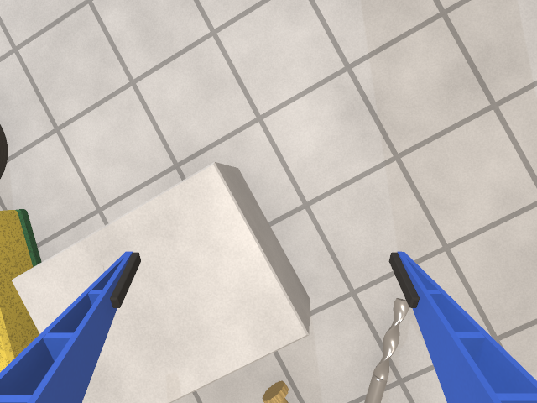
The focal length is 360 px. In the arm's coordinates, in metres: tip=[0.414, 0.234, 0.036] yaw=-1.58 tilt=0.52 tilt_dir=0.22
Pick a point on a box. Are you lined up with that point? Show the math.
Box: at (180, 290)
Going straight down, the gripper lands at: (281, 232)
Offset right in the image ≈ -0.038 m
Offset up in the image ≈ -0.019 m
Image right, in the arm's axes = (cos(yaw), sin(yaw)) = (cos(-1.58), sin(-1.58)) = (-0.009, -1.000)
Image up, in the arm's axes = (-sin(yaw), cos(yaw)) = (1.000, -0.009)
Move = offset right × image right + offset up × image up = -0.038 × (-0.009, -1.000) + (-0.019) × (1.000, -0.009) = (-0.019, 0.038) m
New position = tip + move = (0.414, 0.234) + (-0.019, 0.038) = (0.395, 0.272) m
Distance to move = √((-0.019)² + 0.038²) = 0.042 m
Lined up (within 0.02 m)? 0.042 ≥ 0.02, so no
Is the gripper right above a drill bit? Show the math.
Drill bit: at (388, 351)
Going straight down, the gripper lands at: (281, 232)
Offset right in the image ≈ 0.056 m
Offset up in the image ≈ -0.058 m
Image right, in the arm's axes = (cos(yaw), sin(yaw)) = (cos(-1.58), sin(-1.58)) = (-0.009, -1.000)
Image up, in the arm's axes = (-sin(yaw), cos(yaw)) = (1.000, -0.009)
Move = offset right × image right + offset up × image up = 0.056 × (-0.009, -1.000) + (-0.058) × (1.000, -0.009) = (-0.059, -0.055) m
New position = tip + move = (0.414, 0.234) + (-0.059, -0.055) = (0.355, 0.179) m
Distance to move = √((-0.059)² + (-0.055)²) = 0.081 m
Lined up (within 0.02 m)? 0.081 ≥ 0.02, so no
